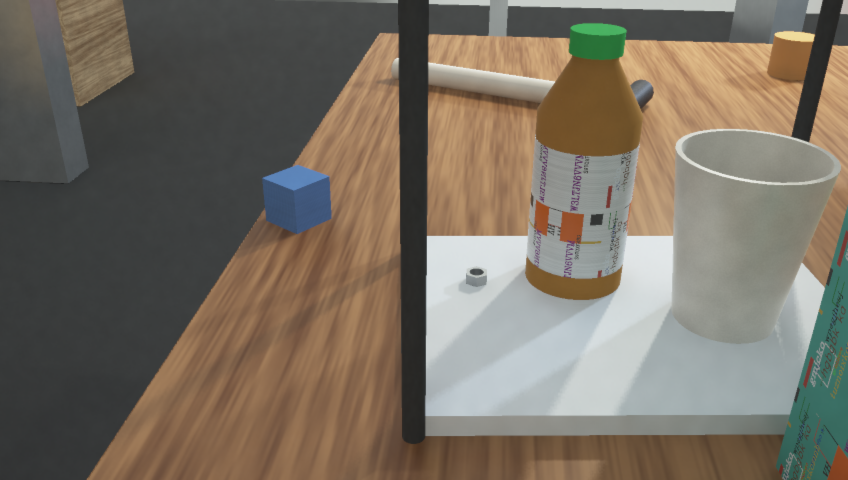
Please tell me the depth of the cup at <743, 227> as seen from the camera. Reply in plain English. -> Approximately 396 mm.
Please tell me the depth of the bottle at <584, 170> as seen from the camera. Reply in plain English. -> Approximately 438 mm.
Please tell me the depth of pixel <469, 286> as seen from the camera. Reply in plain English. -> Approximately 490 mm.
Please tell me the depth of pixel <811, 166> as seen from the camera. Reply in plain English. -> Approximately 428 mm.
